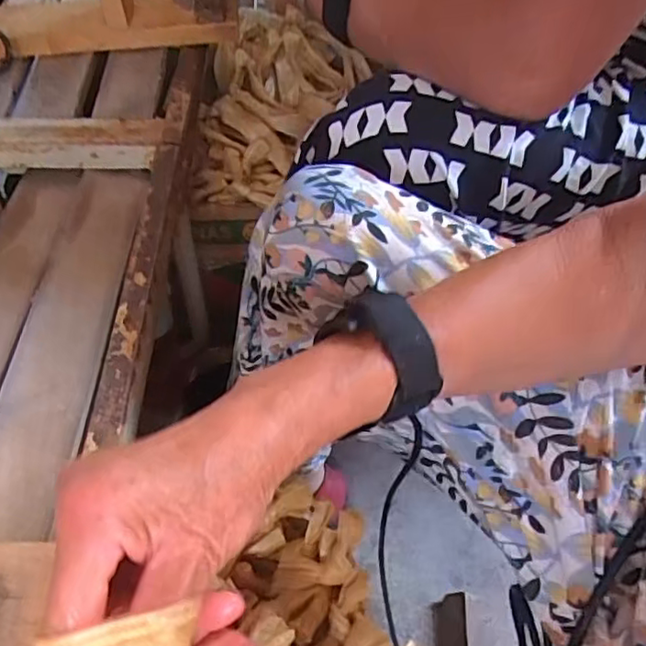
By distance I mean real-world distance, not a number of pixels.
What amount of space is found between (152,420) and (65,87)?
400mm

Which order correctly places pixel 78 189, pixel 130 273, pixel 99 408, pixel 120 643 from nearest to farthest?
pixel 120 643
pixel 99 408
pixel 130 273
pixel 78 189

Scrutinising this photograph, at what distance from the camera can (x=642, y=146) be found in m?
0.504

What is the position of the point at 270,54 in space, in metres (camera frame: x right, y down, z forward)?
(-0.068, -0.328, 0.762)

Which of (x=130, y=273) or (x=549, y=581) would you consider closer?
(x=549, y=581)

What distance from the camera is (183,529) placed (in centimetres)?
20.7

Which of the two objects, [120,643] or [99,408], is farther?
[99,408]

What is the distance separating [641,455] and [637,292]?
0.096m

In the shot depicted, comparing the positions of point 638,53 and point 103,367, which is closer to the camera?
point 103,367

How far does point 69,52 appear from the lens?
0.601m

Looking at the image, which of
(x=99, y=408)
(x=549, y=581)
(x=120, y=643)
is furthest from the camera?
(x=99, y=408)

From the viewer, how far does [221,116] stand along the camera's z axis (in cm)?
68.5

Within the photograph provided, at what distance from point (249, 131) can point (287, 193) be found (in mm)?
334

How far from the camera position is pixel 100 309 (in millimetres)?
421

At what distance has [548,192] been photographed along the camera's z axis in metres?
0.482

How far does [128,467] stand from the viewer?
204 mm

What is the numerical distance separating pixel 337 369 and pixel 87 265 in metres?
0.277

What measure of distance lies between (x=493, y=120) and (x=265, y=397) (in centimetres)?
29.3

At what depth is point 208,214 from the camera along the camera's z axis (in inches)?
24.60

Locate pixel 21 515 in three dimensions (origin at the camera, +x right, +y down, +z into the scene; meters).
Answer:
(-0.172, 0.110, 0.323)

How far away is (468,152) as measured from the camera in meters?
0.436

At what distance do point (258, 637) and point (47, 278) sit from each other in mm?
291

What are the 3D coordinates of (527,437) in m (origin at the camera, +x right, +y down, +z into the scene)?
(0.109, 0.063, 0.343)
